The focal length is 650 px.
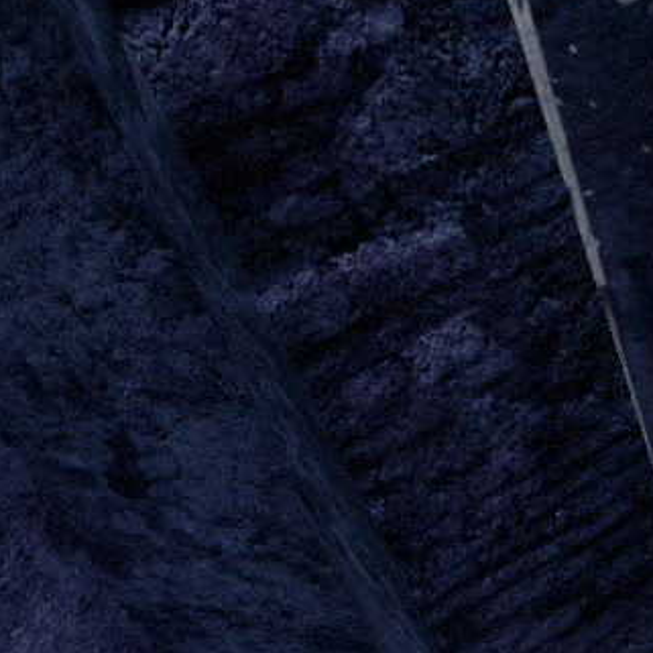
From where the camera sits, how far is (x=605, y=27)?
5.09 metres

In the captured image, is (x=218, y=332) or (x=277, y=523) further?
(x=277, y=523)

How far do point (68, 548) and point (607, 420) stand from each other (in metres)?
3.53

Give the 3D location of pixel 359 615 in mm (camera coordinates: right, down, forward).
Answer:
(152, 1299, 2803)

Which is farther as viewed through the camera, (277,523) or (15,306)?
(15,306)

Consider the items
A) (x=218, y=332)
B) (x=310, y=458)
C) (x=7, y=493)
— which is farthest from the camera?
(x=7, y=493)

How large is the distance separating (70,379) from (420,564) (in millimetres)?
2401

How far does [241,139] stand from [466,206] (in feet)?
1.36

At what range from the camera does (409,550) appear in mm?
1248

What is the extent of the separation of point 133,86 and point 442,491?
3.10 feet

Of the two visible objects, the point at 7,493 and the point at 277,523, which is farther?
the point at 7,493

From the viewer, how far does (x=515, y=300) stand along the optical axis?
4.08ft

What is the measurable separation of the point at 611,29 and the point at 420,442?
503 centimetres

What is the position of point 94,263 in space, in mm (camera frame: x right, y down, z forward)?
(-908, -234, 2722)

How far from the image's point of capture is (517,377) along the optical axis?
1.27 m

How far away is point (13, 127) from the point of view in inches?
102

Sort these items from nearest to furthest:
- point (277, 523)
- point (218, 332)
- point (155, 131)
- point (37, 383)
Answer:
1. point (155, 131)
2. point (218, 332)
3. point (277, 523)
4. point (37, 383)

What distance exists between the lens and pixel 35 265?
292 centimetres

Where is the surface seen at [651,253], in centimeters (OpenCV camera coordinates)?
(291, -63, 562)

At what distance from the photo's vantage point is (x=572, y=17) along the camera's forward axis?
5179 mm

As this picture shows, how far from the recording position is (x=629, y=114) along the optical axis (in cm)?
526

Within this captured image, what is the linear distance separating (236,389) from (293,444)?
67 cm

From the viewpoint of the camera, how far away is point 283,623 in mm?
3304
